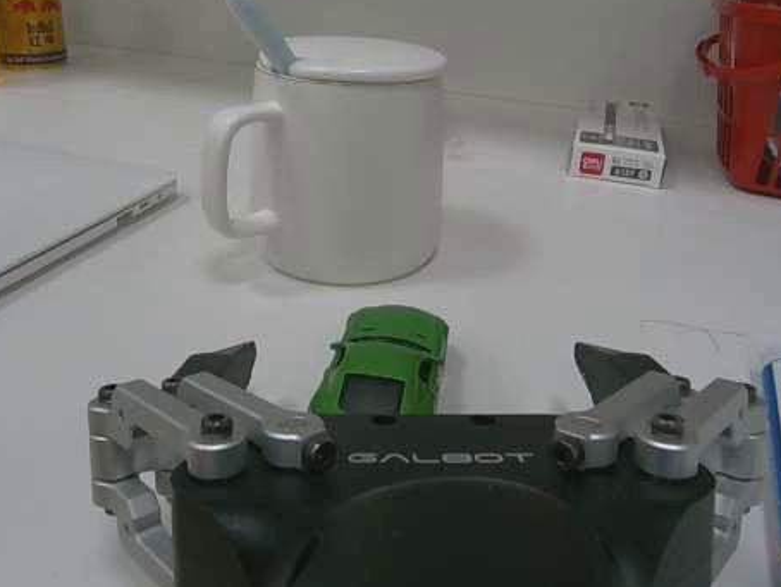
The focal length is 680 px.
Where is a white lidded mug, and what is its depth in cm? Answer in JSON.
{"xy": [350, 152], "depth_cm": 27.3}
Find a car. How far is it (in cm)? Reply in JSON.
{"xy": [384, 360], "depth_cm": 19.6}
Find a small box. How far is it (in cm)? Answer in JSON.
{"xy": [620, 145], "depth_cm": 43.6}
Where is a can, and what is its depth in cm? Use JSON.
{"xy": [23, 16], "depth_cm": 63.2}
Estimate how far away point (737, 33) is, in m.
0.400
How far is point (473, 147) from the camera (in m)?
0.493
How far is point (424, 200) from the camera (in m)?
0.303
